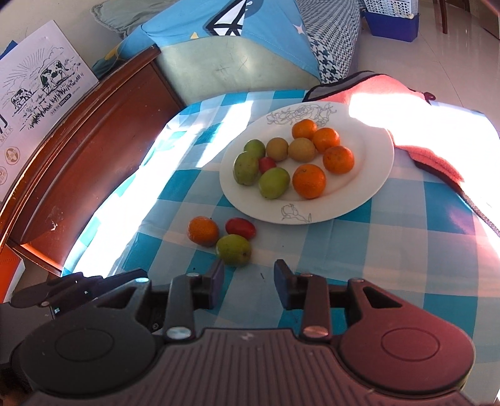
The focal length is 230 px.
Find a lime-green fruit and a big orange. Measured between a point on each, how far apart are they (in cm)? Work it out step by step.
Lime-green fruit: at (275, 181), depth ≈ 22.3 cm
Big orange: at (308, 179), depth ≈ 20.5 cm
Difference across the image ≈ 2.8 cm
Depth difference = 22.3 − 20.5 = 1.8 cm
Straight-line distance = √(difference across the image² + depth difference²) = √(2.8² + 1.8²) = 3.3 cm
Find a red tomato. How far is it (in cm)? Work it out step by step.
Position in the image: (238, 226)
Edges: (225, 223), (256, 232)
Size in the image = √((256 − 225)² + (232 − 223)²) = 32 px
True size ≈ 3.1 cm
Depth = focal length × true size / size in the image = 230 × 3.1 / 32 = 22.3 cm
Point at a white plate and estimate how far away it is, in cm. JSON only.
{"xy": [346, 192], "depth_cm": 20.1}
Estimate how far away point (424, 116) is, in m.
0.196
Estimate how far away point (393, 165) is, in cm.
20.9
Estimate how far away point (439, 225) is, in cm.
15.6
